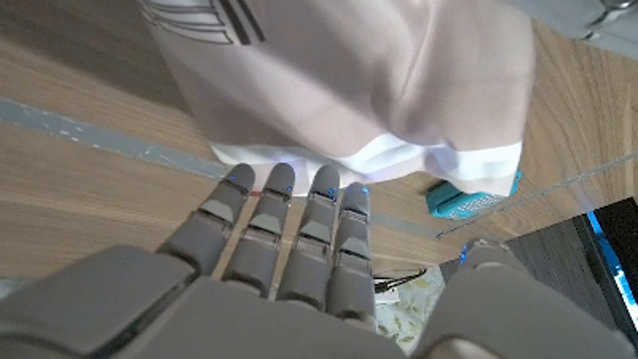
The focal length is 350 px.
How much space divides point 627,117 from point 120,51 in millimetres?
395

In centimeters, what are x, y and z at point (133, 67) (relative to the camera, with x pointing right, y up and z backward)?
(-8.8, 4.8, -17.9)

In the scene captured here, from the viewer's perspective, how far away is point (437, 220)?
47.2 cm

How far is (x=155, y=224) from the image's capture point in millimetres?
323

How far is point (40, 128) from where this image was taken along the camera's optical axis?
0.658 ft

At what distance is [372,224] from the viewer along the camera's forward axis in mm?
433

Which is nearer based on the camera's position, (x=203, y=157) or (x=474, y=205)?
(x=203, y=157)

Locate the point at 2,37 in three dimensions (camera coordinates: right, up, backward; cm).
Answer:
(-12.8, 5.2, -15.6)

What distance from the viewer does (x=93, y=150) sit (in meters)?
0.22

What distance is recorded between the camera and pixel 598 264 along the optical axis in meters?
1.51

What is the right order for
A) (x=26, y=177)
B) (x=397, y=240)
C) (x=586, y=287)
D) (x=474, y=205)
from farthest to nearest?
(x=586, y=287) > (x=397, y=240) > (x=474, y=205) > (x=26, y=177)

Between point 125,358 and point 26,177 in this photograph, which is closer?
point 125,358

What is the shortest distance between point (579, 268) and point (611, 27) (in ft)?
6.21

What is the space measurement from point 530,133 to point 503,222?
0.908 feet

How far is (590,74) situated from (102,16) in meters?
0.29

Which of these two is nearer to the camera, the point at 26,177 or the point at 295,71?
the point at 295,71

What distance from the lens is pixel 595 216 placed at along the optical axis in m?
1.56

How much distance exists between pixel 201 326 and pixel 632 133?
17.49 inches

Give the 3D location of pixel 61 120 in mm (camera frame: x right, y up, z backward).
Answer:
(-137, 28, -198)

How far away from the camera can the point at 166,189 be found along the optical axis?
0.28m

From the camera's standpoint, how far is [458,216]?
0.37 m

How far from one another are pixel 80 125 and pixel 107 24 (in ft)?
0.23

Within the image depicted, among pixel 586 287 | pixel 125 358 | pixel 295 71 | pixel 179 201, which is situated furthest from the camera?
pixel 586 287
